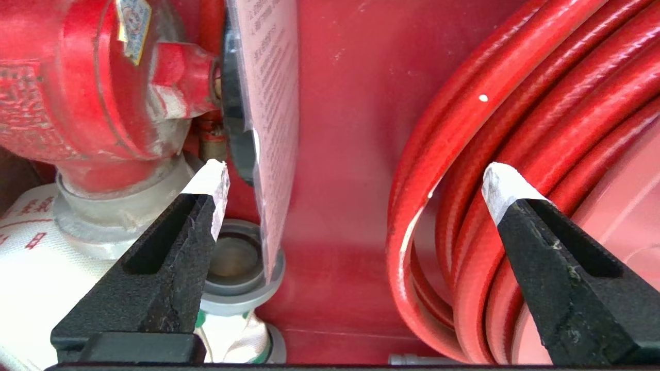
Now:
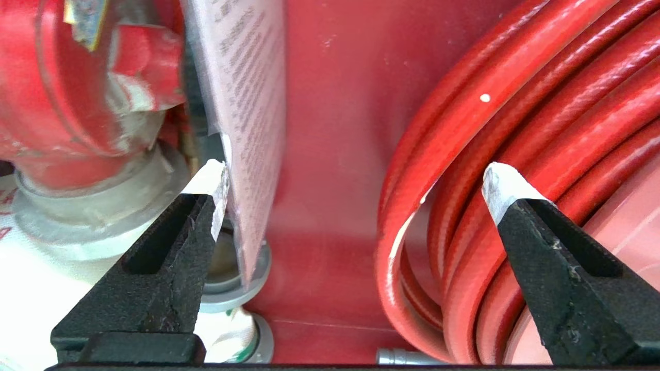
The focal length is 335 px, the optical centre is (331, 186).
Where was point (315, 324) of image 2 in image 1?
[327, 332]
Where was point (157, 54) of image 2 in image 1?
[190, 67]
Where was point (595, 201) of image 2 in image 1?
[587, 186]
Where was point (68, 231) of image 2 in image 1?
[103, 232]
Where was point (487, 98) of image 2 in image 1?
[485, 98]
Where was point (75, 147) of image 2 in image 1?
[116, 151]
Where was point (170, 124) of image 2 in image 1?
[192, 134]
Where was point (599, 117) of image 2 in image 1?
[586, 111]
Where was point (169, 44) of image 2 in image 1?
[200, 58]
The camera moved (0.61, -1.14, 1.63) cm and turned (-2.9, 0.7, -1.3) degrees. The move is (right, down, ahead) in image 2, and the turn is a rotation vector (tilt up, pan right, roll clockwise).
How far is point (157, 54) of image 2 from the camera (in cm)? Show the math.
In image 1: (190, 67)
Lens distortion: small
Without the rotation = (190, 67) rotated by (2.9, -0.7, 1.3) degrees = (185, 44)
Parallax in x = 185 − 157 = 28 px
Pixels from centre = 185 − 331 = -146 px
Depth = (focal length × move right − pixels from centre × move ahead) ÷ parallax = (335 × 0.61 − (-146) × 1.63) ÷ 28 = (204.35 − (-237.98)) ÷ 28 = 442.33 ÷ 28 = 15.8 cm
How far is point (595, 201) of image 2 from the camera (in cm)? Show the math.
In image 1: (587, 186)
Lens distortion: small
Without the rotation = (587, 186) rotated by (2.9, -0.7, 1.3) degrees = (581, 175)
Parallax in y = 175 − 201 = -26 px
Pixels from centre = 175 − 186 = -11 px
Depth = (focal length × move down − pixels from centre × move ahead) ÷ parallax = (335 × (-1.14) − (-11) × 1.63) ÷ (-26) = (-381.9 − (-17.93)) ÷ (-26) = -363.97 ÷ (-26) = 14.0 cm
